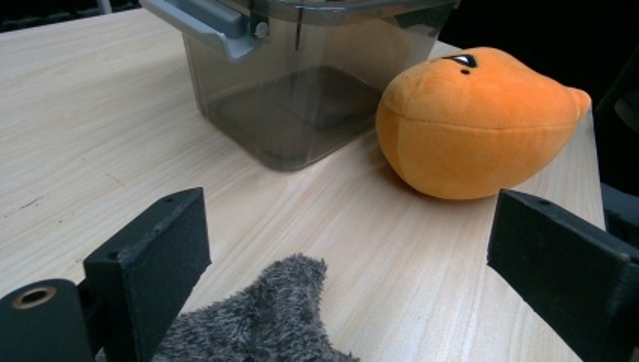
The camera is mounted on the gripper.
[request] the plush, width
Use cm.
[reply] Probably around 11.7 centimetres.
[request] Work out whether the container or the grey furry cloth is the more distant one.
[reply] The more distant is the container.
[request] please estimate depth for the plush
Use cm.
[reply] Maybe 19.8 centimetres.
